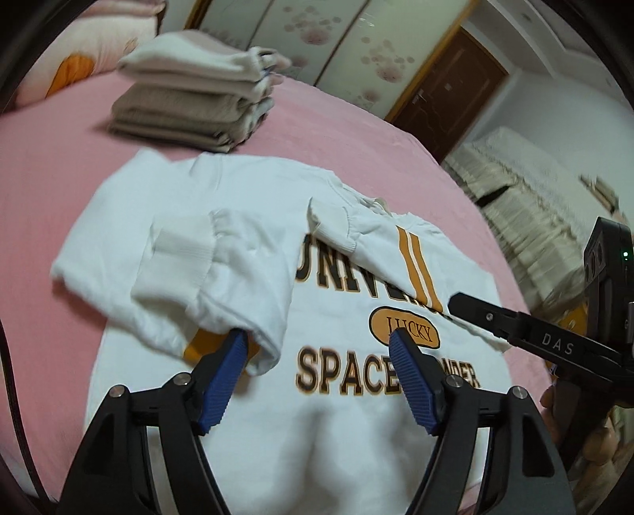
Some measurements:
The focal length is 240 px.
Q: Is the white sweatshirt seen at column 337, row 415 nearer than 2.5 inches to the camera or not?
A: No
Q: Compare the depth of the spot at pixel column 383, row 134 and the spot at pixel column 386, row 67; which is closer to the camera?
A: Of the spot at pixel column 383, row 134 and the spot at pixel column 386, row 67, the lower depth value goes to the spot at pixel column 383, row 134.
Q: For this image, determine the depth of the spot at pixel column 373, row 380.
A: The camera depth at the spot at pixel column 373, row 380 is 7.4 inches.
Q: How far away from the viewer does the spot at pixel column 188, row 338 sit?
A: The camera sees the spot at pixel column 188, row 338 at a depth of 5.3 inches.
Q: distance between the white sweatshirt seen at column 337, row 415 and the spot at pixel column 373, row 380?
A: The distance from the white sweatshirt seen at column 337, row 415 to the spot at pixel column 373, row 380 is 1.9 inches.
